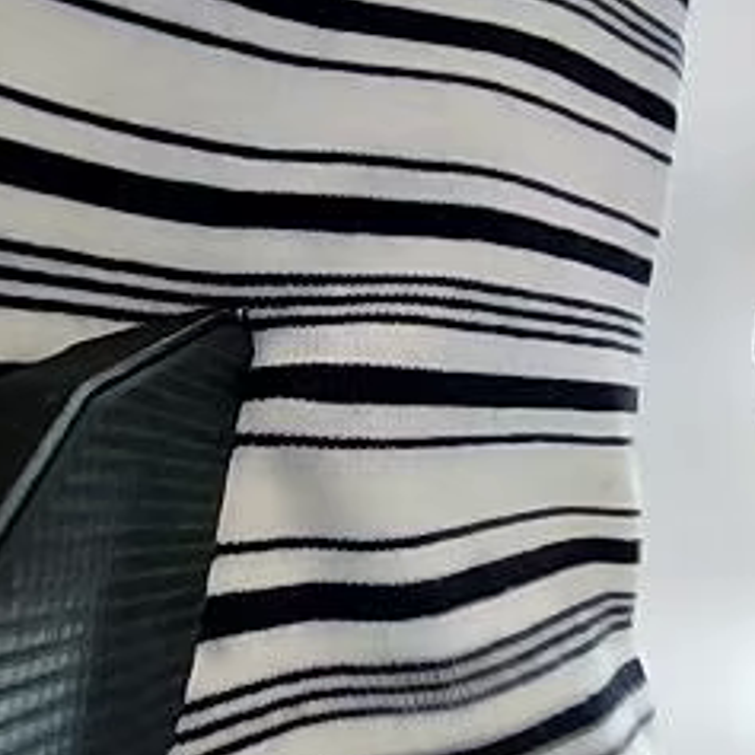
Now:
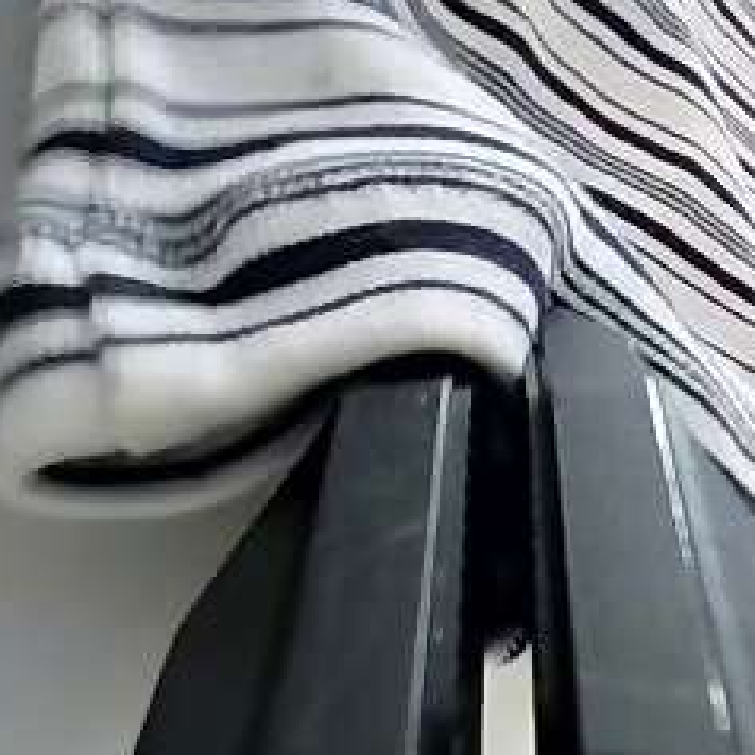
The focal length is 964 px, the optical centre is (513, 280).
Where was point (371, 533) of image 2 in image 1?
moved
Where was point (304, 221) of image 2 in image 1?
out of view
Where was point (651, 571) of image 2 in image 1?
moved
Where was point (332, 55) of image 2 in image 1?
out of view
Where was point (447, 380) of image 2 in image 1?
moved
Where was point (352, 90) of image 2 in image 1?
out of view
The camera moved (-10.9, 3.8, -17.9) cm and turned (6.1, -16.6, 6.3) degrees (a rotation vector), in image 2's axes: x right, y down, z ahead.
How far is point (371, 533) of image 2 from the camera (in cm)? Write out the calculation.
Same point in image 1: it moved, so can't triangulate
Estimated depth: about 6.3 cm
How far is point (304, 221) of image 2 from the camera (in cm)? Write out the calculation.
Same point in image 1: out of view, so can't triangulate
Estimated depth: about 8.3 cm
